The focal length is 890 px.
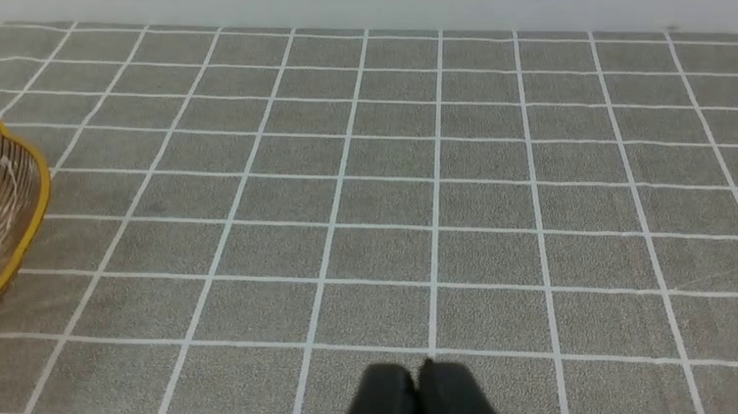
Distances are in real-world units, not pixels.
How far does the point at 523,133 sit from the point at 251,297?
17.6 cm

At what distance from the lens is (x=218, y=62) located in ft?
1.728

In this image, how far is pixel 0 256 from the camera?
0.371 m

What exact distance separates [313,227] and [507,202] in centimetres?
9.0

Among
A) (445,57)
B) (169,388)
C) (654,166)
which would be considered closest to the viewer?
(169,388)

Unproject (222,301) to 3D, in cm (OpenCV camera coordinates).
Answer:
(-5.9, 3.8, 35.8)

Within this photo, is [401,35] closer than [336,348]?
No

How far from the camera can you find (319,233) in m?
0.393

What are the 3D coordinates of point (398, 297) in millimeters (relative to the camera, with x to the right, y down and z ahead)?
(12, 36, 358)

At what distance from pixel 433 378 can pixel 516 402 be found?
215 mm

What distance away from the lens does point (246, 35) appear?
0.555 metres

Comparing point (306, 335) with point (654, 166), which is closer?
point (306, 335)

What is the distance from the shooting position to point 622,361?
0.327m

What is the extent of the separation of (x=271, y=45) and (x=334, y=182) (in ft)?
0.500

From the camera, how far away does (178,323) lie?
34.8 centimetres

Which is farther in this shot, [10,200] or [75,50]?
[75,50]

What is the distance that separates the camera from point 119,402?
0.317 meters

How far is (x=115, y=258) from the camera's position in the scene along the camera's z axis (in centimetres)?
38.2

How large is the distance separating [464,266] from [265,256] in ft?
0.278

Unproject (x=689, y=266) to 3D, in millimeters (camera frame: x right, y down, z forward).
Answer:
(134, 25, 369)

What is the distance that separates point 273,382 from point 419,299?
69 millimetres

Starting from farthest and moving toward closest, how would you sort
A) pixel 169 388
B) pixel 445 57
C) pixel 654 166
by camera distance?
pixel 445 57, pixel 654 166, pixel 169 388

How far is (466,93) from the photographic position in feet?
1.614
